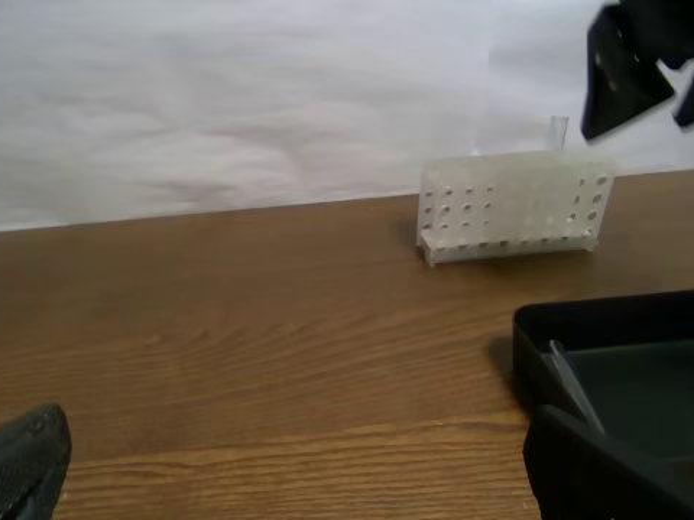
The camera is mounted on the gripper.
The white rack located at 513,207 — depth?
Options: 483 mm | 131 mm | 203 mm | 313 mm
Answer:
483 mm
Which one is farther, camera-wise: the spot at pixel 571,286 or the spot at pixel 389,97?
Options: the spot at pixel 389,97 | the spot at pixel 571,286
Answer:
the spot at pixel 389,97
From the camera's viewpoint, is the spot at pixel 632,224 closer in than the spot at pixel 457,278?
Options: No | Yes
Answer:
No
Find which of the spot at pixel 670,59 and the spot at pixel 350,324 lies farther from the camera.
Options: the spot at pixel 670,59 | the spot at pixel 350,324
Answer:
the spot at pixel 350,324
